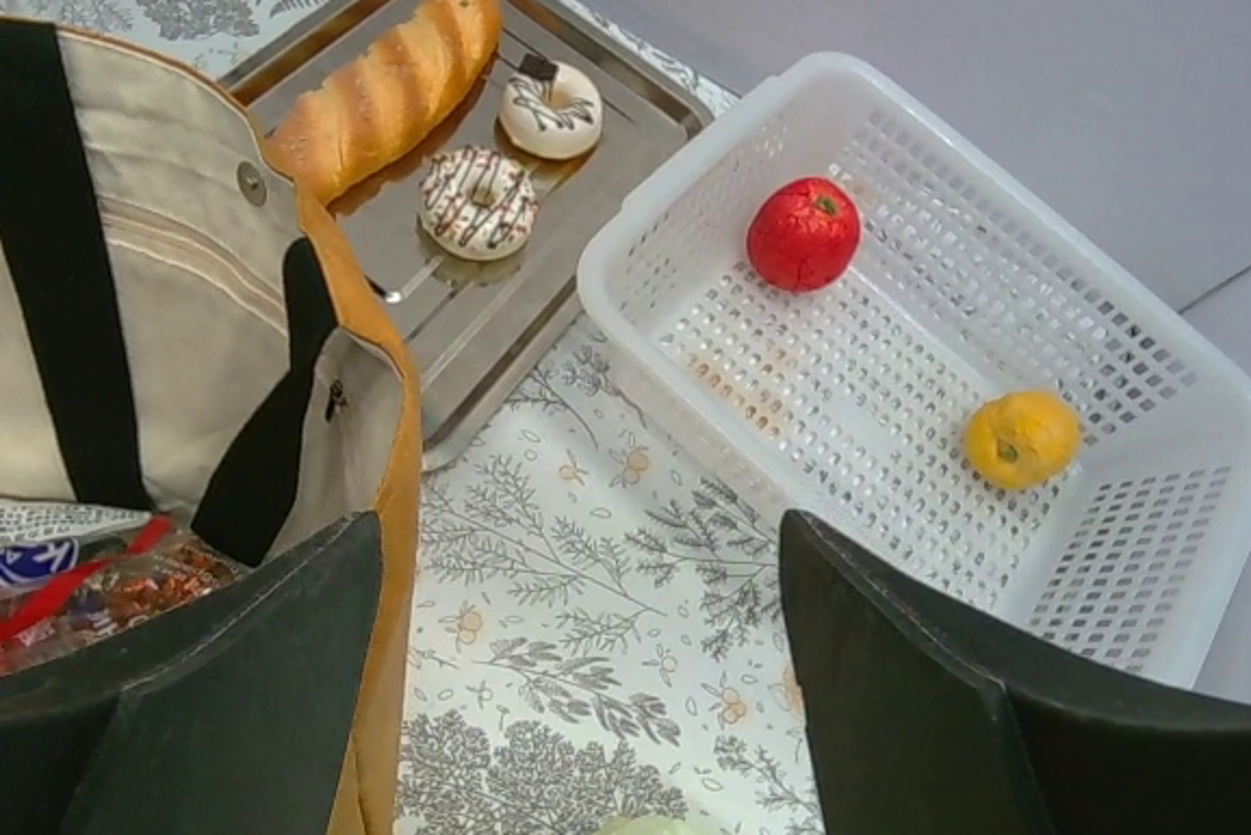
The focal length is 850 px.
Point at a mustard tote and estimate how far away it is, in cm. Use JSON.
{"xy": [89, 306], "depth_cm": 31.5}
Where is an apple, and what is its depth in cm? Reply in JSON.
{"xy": [803, 235], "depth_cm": 50.2}
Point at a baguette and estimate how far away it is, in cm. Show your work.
Pixel: (387, 92)
Edge pixels: (365, 51), (430, 133)
Size in pixels = √((430 - 365)² + (133 - 51)²) = 105 px
Actual size ≈ 6.1 cm
Distance = focal length · actual size / size in pixels = 850 · 6.1 / 105 = 49.4 cm
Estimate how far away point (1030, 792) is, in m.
0.065
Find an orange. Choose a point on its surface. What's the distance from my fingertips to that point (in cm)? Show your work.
Where the fingertips would meet: pixel (578, 533), depth ≈ 14.9 cm
Orange: pixel (1022, 434), depth ≈ 49.1 cm
Ahead = object depth - fingertip depth = 49.1 - 14.9 = 34.2 cm
Right of the fingertips ≈ 25.4 cm
Down from the fingertips ≈ -1.3 cm
Distance = √(ahead² + right² + down²) = √(34.2² + 25.4² + (-1.3)²) = 42.6 cm
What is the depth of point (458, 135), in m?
0.548
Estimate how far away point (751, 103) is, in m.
0.474
